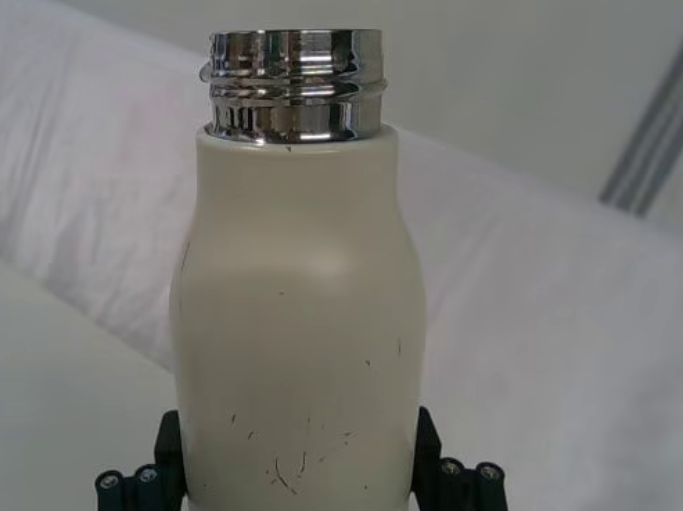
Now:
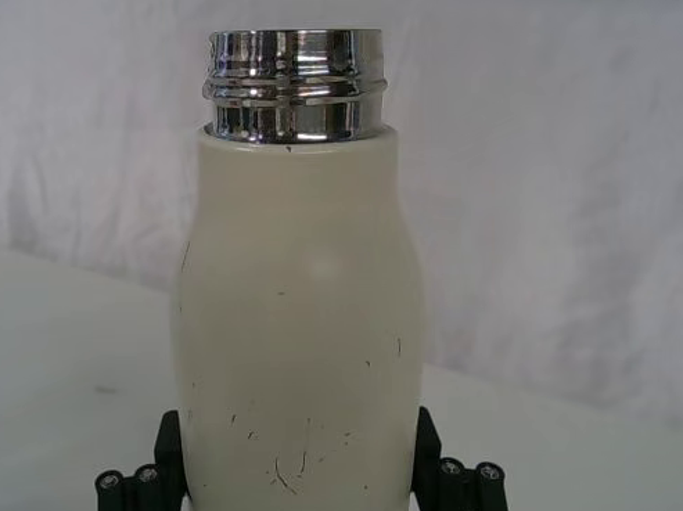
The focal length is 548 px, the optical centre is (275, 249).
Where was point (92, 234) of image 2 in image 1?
[129, 298]
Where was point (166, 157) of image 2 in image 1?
hidden
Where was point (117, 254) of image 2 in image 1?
[147, 324]
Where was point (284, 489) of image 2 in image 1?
moved
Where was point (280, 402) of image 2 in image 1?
moved
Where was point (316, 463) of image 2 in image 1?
moved
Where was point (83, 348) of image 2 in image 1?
[102, 431]
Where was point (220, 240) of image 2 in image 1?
moved
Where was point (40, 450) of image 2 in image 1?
out of view
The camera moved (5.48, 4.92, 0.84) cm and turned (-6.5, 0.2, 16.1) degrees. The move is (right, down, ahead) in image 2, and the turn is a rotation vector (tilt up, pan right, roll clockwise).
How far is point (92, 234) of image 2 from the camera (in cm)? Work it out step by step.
Same point in image 1: (129, 298)
Lens distortion: small
With the camera's turn undone = (129, 298) rotated by (6.5, -0.2, -16.1) degrees = (139, 275)
Parallax in x = 139 - 92 = 47 px
Pixels from centre = 139 - 275 = -136 px
Depth = (focal length * move right - pixels from centre * move ahead) / parallax = (548 * 5.48 - (-136) * 0.84) / 47 = (3003.04 - (-114.24)) / 47 = 3117.28 / 47 = 66.3 cm
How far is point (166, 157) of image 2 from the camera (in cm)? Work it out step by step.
Same point in image 1: hidden, so can't triangulate
Estimated depth ~ 58.3 cm
